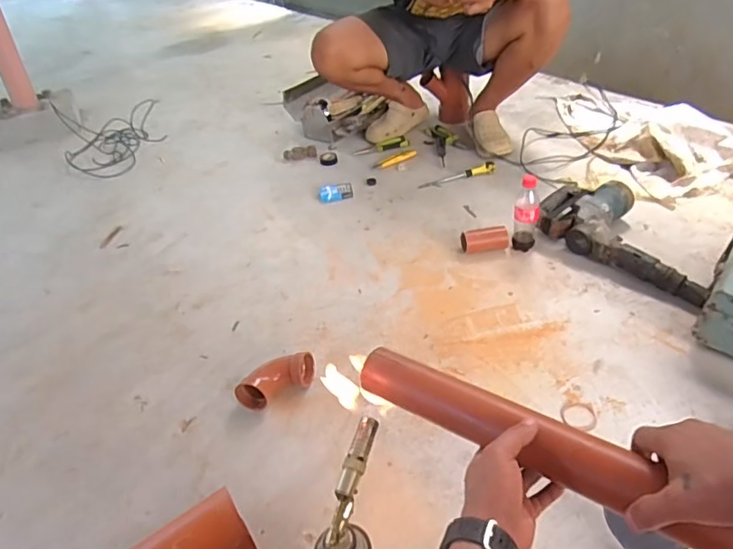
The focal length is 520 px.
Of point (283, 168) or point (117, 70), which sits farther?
point (117, 70)

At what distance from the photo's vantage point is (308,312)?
1114 millimetres

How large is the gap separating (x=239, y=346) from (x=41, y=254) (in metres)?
0.650

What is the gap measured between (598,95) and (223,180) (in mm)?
1299

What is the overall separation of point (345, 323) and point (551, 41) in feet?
3.037

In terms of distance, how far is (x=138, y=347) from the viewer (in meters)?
1.079

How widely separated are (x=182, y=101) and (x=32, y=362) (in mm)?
1310

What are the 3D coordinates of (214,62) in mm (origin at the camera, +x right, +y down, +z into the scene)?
(-666, -936, 2331)

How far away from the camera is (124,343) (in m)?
1.088

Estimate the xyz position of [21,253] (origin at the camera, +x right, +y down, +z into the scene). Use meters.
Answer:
(-0.864, -0.053, 1.345)

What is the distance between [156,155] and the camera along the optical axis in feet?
5.667

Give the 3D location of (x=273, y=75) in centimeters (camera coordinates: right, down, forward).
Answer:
(-39.4, -85.0, 224.7)

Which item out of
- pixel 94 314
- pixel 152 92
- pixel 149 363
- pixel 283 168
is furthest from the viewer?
pixel 152 92

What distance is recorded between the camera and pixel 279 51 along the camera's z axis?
2.455 m

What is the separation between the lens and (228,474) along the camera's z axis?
0.843 meters

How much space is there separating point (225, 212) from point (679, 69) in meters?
1.654

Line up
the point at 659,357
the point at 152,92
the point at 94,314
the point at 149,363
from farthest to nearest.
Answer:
the point at 152,92, the point at 94,314, the point at 149,363, the point at 659,357

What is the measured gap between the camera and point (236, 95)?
6.836ft

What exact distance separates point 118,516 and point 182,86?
180.8cm

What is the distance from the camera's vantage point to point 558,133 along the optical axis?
5.360ft

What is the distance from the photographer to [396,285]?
1.167 m

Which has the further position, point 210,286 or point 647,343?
point 210,286

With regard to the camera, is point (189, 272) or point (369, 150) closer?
point (189, 272)
